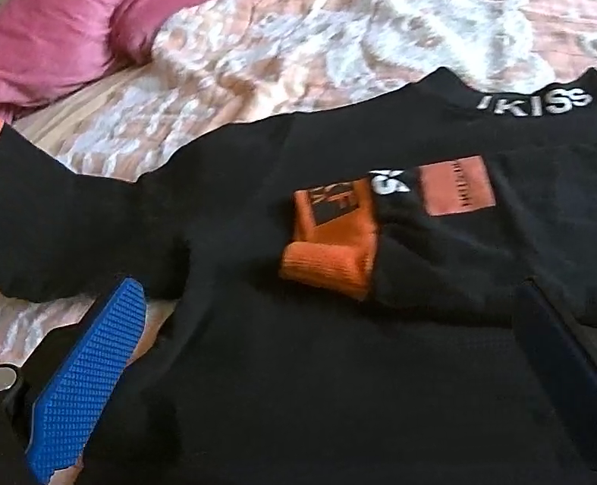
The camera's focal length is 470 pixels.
Quick one: depth of the spot at pixel (569, 398)? No need to be exact.
78 mm.

Which is closer to the camera if you compare the spot at pixel (242, 328) and the spot at pixel (553, 52)?
The spot at pixel (242, 328).

Is it the case that the spot at pixel (588, 58) is closer to the camera than the spot at pixel (56, 426)? (yes/no)
No.

Next: the spot at pixel (558, 327) or the spot at pixel (36, 48), which is closer to the camera?
The spot at pixel (558, 327).

Between the spot at pixel (558, 327) and the spot at pixel (569, 398), what's the distance? No need to be exact.
15 mm.

